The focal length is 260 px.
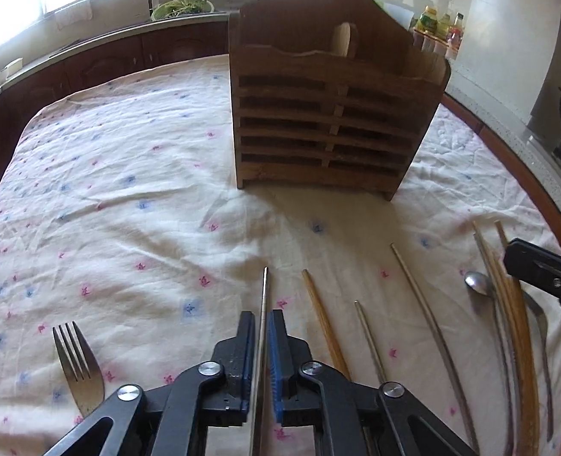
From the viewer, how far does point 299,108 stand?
16.2 cm

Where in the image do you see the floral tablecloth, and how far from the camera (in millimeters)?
[108,210], 184 millimeters

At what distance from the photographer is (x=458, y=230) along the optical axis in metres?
0.217

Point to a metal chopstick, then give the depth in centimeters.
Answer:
[264,289], 15.8 centimeters

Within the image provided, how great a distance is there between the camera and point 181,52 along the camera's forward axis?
34.33 inches

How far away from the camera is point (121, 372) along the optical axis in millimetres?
113

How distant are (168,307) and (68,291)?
3.15 inches

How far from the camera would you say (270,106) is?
160 mm

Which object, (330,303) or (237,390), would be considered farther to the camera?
(330,303)

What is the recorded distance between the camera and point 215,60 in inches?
14.76

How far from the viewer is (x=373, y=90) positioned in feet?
0.487

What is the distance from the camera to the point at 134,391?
0.190 ft

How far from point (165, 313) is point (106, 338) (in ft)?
0.139

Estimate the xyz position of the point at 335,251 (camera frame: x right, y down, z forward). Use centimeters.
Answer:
(3.9, 1.6, 18.4)

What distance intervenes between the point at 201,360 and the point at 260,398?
1.50 inches

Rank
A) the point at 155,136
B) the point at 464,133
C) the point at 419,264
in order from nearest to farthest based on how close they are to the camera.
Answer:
the point at 419,264 → the point at 155,136 → the point at 464,133

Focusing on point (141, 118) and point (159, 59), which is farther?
point (159, 59)

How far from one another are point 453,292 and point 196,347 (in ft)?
0.626

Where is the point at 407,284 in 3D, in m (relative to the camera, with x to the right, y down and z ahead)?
(0.093, 0.039, 0.173)
